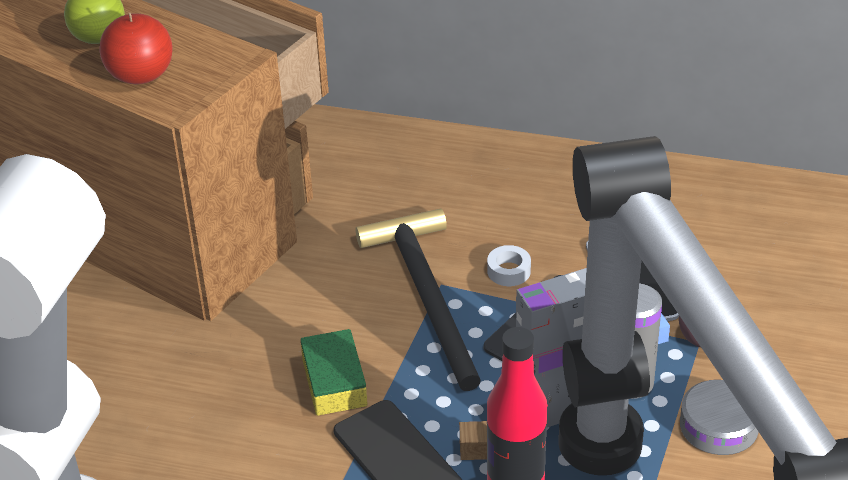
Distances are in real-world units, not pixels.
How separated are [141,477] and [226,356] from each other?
19.3 centimetres

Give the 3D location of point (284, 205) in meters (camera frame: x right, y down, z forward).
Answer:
(-0.169, -0.042, 1.922)

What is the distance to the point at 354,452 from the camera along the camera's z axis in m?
1.710

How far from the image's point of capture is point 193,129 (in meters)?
1.709

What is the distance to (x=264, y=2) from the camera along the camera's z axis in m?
1.908

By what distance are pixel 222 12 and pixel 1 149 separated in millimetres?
315

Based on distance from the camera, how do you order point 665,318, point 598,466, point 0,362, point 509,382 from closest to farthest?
1. point 0,362
2. point 509,382
3. point 598,466
4. point 665,318

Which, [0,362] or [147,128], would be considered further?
[147,128]

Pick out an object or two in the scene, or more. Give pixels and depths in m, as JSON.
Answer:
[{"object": "sponge", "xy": [333, 372], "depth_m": 1.760}, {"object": "can", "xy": [715, 419], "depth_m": 1.696}]

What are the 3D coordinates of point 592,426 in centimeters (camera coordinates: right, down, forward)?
(17.6, 19.5, 166.4)

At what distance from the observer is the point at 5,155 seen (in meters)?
1.926

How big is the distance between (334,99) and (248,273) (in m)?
0.402

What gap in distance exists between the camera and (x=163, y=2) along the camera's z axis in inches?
79.09

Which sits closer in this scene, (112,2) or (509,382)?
(509,382)

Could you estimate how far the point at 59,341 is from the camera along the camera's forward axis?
1.404m

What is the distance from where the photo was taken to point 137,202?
5.949ft

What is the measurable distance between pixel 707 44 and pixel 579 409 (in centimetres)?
57.8

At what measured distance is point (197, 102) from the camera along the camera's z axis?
1723mm
